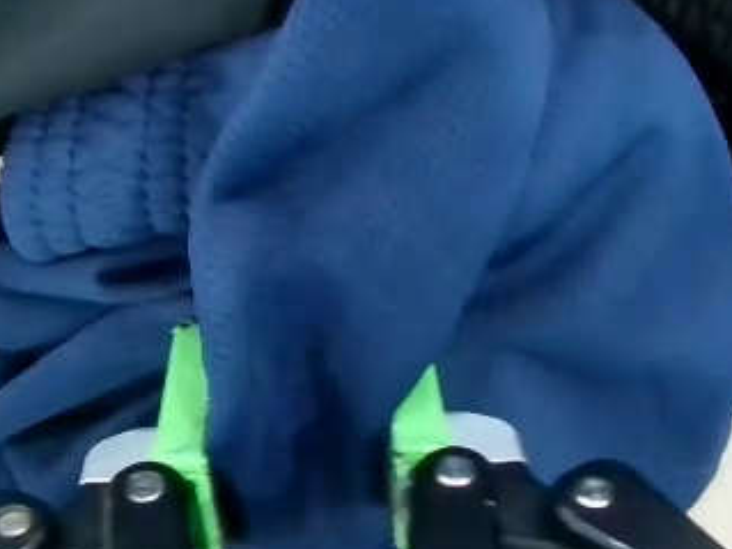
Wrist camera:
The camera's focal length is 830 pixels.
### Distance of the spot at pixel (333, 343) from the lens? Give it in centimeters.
About 12.0 cm.

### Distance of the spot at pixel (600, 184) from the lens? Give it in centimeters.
About 13.7 cm.

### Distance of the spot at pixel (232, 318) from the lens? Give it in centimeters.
About 11.3 cm.

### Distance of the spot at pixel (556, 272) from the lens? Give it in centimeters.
About 13.9 cm.

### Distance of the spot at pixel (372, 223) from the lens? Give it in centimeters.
About 11.5 cm.

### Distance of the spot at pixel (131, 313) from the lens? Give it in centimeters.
About 14.3 cm.

